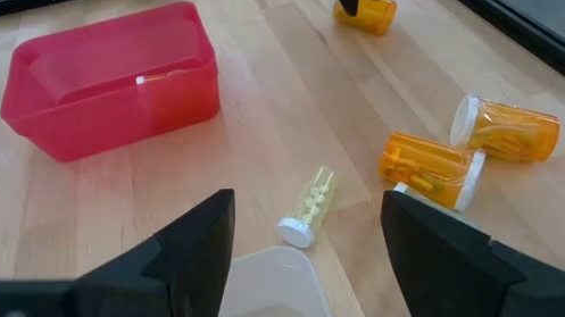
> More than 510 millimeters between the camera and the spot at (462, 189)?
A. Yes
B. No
B.
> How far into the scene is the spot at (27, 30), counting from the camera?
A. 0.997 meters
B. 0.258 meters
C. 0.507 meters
C.
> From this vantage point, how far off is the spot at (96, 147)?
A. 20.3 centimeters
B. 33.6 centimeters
B.
